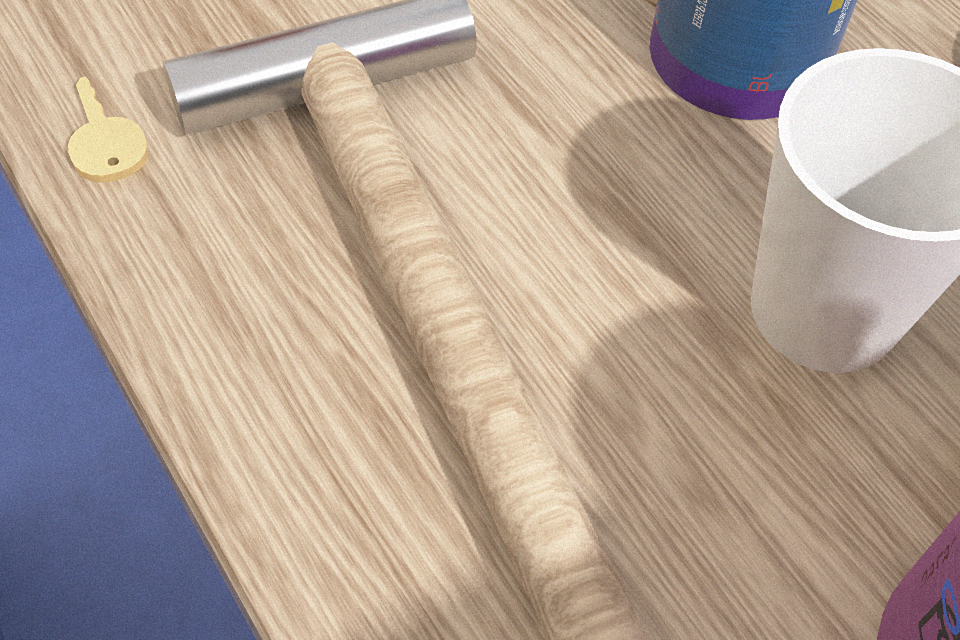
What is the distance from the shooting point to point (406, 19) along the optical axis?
1.454ft

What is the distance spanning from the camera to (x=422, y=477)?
0.372 meters

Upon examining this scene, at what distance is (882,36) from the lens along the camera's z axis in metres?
0.485

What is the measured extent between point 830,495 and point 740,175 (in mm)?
126

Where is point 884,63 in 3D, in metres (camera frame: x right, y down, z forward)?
(0.118, -0.075, 0.361)

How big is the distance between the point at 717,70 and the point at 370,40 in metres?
0.124

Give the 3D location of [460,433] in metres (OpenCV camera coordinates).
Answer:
(-0.006, 0.033, 0.361)

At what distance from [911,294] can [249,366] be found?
20.1 cm

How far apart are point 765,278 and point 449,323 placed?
100mm

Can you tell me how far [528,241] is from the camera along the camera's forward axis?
42.2 centimetres

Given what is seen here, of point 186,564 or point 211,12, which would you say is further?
point 186,564

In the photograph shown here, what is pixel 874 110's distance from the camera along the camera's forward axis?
1.228ft

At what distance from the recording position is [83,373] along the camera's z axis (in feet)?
4.595

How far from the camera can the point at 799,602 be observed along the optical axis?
0.354m

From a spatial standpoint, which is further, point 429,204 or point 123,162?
point 123,162

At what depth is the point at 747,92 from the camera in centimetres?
44.4

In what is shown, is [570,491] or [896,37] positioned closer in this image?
[570,491]

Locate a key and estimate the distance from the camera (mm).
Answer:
(105, 142), 435 mm
